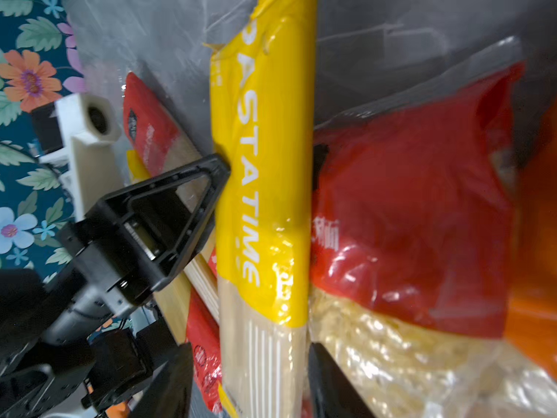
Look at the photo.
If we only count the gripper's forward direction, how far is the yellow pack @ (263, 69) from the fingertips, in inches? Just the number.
2.3
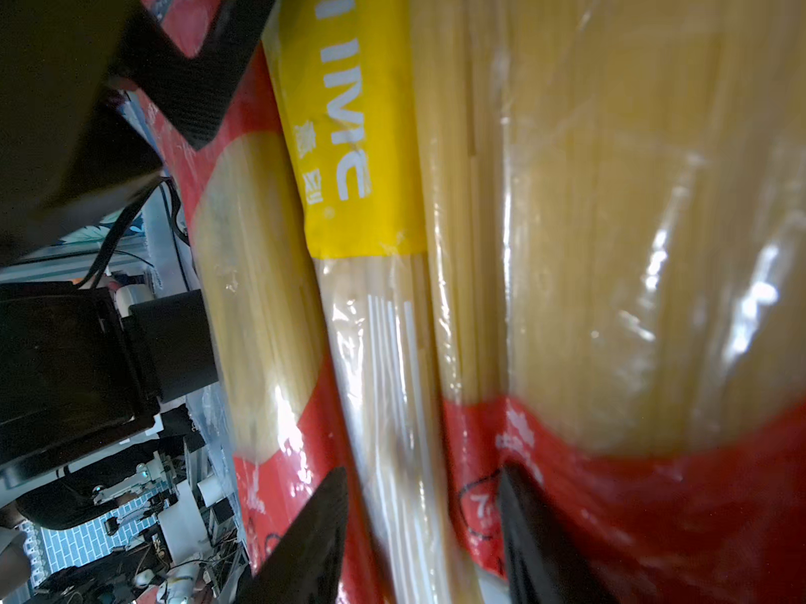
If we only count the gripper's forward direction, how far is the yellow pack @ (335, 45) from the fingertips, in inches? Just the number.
1.4
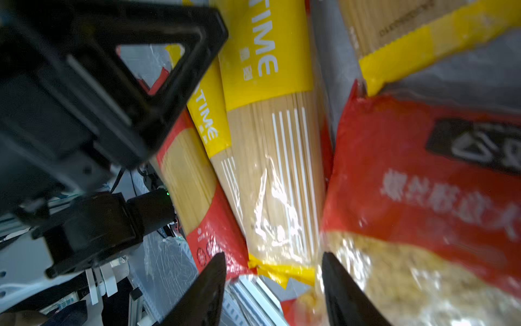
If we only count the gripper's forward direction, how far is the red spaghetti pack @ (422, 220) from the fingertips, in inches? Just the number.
0.3
